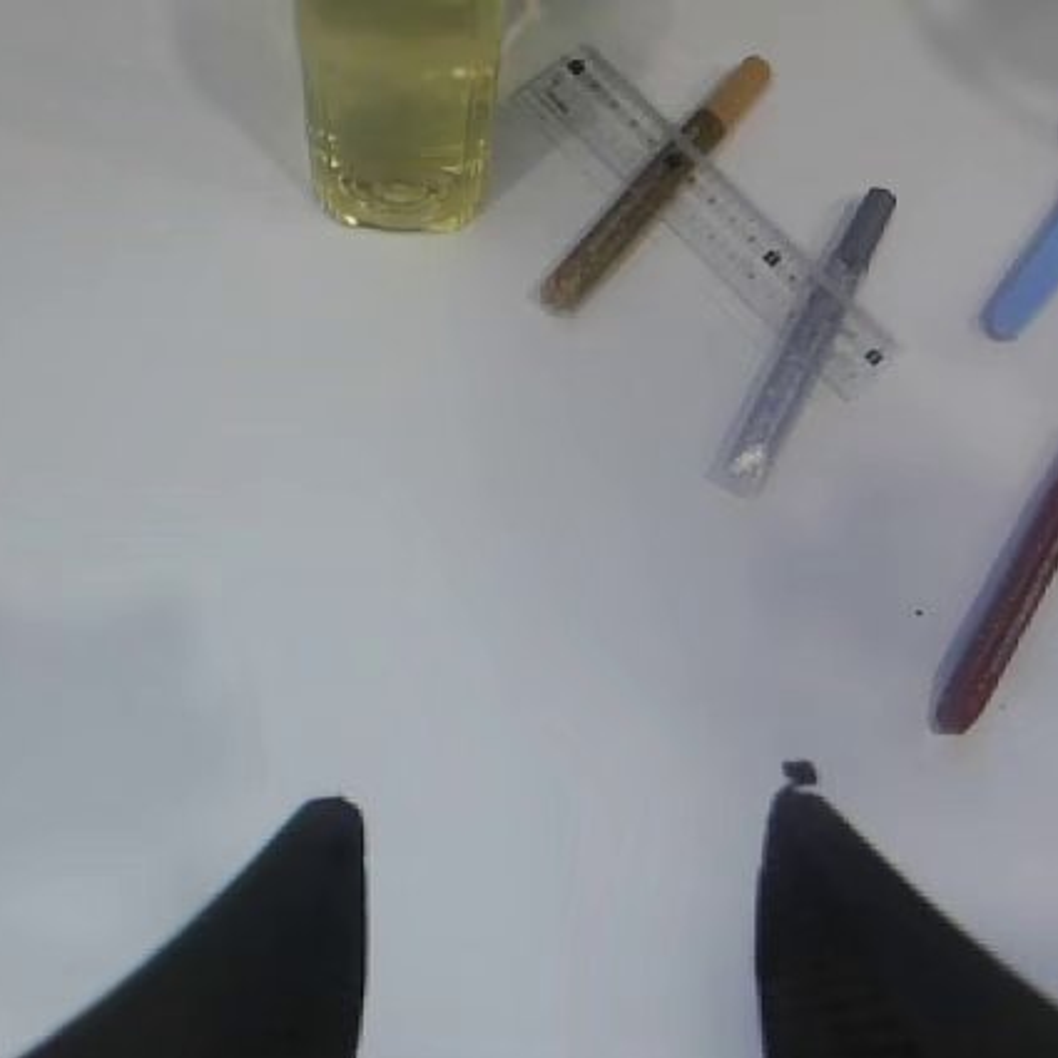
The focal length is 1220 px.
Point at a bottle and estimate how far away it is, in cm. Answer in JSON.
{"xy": [399, 73], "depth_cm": 35.4}
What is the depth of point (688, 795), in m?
0.39
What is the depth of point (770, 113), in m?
0.47
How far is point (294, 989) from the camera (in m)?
0.09
